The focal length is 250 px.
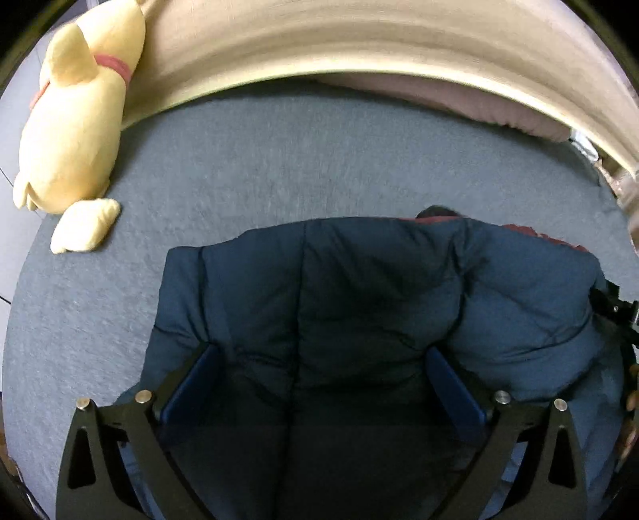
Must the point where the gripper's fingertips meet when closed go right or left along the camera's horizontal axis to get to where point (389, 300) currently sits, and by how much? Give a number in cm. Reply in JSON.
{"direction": "right", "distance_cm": 3.6}

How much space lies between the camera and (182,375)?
79 millimetres

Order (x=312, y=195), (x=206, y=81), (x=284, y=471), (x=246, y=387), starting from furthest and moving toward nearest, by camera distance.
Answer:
(x=206, y=81)
(x=312, y=195)
(x=246, y=387)
(x=284, y=471)

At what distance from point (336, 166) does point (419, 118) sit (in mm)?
168

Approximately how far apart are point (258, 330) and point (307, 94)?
308 mm

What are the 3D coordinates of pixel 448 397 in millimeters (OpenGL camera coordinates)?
(52, -50, -79)

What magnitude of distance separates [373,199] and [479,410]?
0.159 metres

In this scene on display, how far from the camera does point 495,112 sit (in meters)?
0.246

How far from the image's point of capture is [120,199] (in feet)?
0.581

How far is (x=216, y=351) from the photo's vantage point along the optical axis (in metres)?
0.108

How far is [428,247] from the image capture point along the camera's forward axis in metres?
0.122

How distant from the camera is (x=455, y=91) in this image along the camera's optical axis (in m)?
0.228

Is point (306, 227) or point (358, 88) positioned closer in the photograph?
point (306, 227)

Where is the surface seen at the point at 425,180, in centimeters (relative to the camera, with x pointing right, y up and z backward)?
(9.5, 8.4, -19.4)

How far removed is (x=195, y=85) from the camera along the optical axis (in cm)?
23.2

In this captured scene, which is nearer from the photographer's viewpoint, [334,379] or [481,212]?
[334,379]

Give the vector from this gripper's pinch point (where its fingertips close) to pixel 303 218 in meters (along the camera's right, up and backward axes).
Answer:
(-0.011, 0.074, -0.038)

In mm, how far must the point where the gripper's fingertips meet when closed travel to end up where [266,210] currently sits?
98

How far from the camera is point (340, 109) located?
246 mm

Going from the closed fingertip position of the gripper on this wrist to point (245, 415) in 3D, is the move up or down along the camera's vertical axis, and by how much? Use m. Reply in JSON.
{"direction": "down", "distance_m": 0.031}

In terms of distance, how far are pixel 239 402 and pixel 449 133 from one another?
347mm

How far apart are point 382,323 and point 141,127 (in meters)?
0.409

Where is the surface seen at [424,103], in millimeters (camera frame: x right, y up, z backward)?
(154, 250, -270)

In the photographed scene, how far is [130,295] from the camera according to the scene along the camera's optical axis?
0.134 m

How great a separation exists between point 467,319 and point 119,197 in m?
0.309

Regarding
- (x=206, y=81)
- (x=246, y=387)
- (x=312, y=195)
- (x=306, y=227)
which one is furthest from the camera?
(x=206, y=81)

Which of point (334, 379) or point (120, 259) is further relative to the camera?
point (120, 259)
